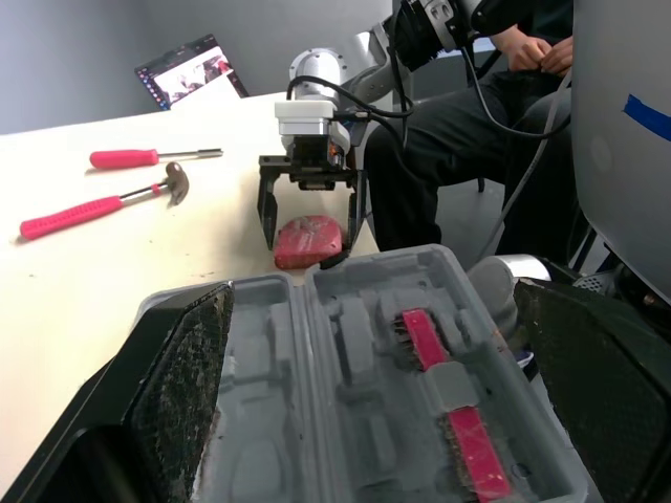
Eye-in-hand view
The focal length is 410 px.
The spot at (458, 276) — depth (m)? About 0.294m.
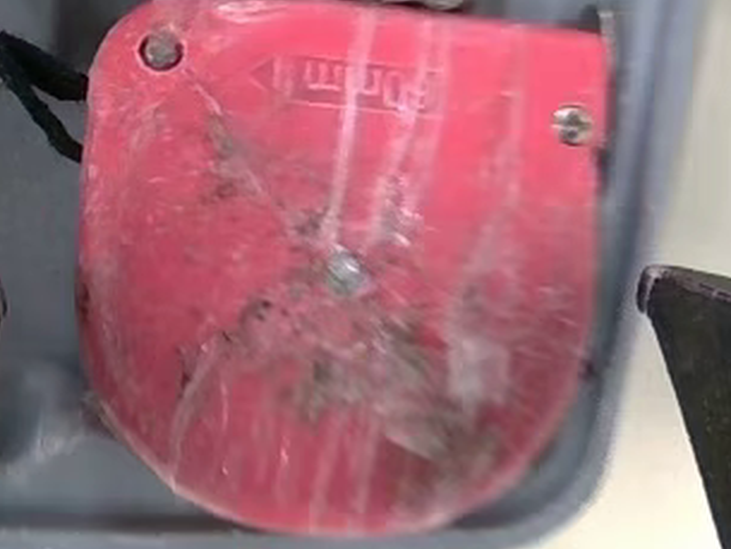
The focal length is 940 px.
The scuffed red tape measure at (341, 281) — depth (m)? About 0.094m.
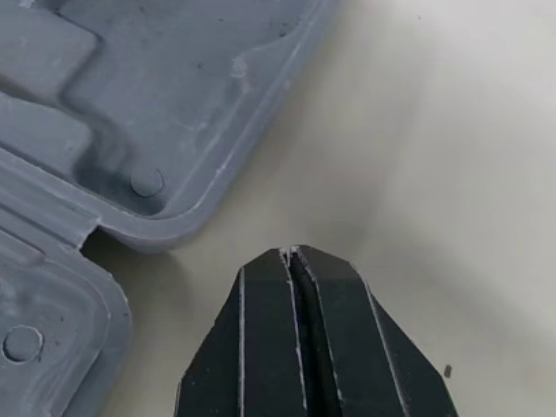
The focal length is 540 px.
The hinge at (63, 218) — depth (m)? About 0.104m.
